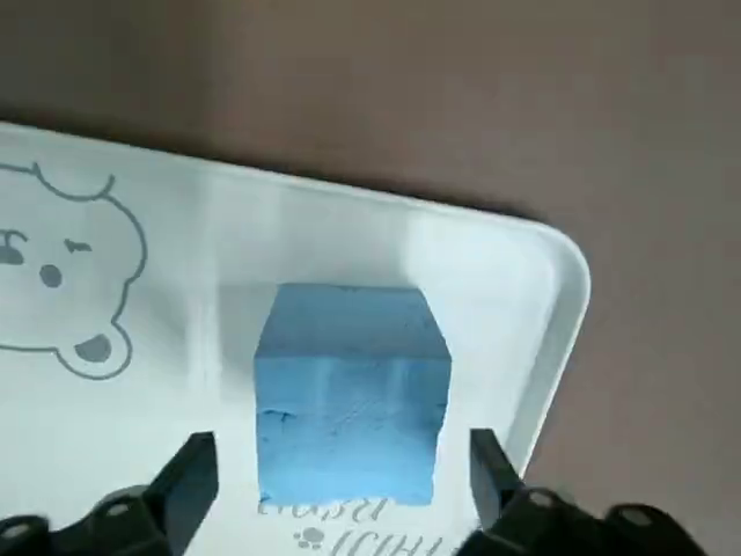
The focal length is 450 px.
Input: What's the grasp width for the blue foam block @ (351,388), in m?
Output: About 0.068 m
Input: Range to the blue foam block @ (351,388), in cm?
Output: About 15.8 cm
